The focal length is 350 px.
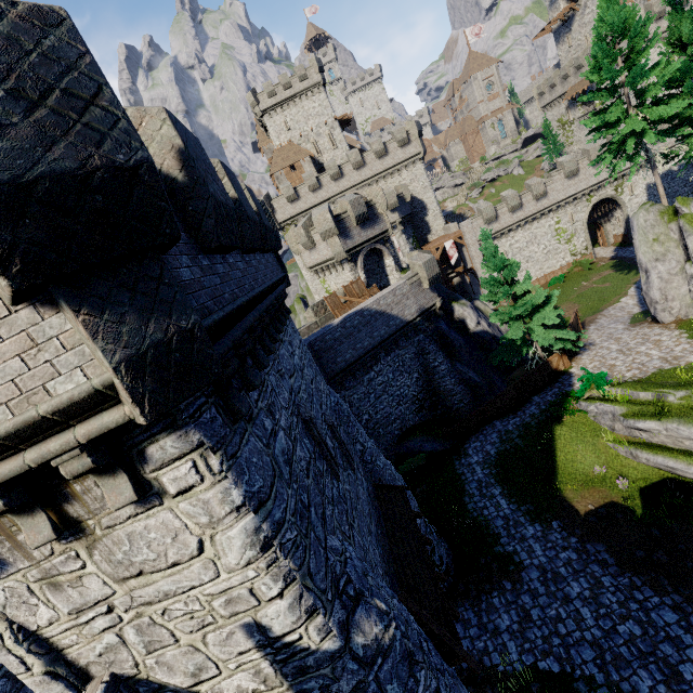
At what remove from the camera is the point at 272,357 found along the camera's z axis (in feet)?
25.8

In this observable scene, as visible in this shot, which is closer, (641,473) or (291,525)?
(291,525)

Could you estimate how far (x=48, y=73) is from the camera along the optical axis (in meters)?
2.53

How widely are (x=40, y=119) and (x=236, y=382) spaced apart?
3.56 meters

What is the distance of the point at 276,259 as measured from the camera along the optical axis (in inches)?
504

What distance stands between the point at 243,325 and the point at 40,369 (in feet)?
8.92

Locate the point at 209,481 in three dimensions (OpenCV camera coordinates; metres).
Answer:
(-1.57, 1.54, 3.96)

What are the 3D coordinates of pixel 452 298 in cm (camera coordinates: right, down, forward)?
(836, -381, 2742)

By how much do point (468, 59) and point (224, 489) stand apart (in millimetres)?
96174

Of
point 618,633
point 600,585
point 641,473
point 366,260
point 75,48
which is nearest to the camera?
point 75,48

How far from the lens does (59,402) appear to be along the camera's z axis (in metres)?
2.99

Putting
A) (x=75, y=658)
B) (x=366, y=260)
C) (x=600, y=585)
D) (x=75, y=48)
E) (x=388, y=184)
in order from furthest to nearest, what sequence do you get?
1. (x=388, y=184)
2. (x=366, y=260)
3. (x=600, y=585)
4. (x=75, y=658)
5. (x=75, y=48)

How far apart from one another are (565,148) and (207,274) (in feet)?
254

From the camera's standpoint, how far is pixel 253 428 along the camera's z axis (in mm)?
5082

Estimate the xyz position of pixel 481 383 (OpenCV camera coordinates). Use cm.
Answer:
(971, 269, 2497)

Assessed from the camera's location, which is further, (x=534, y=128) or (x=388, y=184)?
(x=534, y=128)

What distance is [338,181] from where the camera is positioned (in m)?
42.6

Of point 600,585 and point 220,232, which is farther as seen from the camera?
point 600,585

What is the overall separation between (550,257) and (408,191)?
1871cm

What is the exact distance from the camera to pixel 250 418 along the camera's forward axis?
5133mm

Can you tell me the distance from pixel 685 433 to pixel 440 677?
13.9 m

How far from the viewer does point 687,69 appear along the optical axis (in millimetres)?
20375

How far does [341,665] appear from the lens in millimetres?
4895
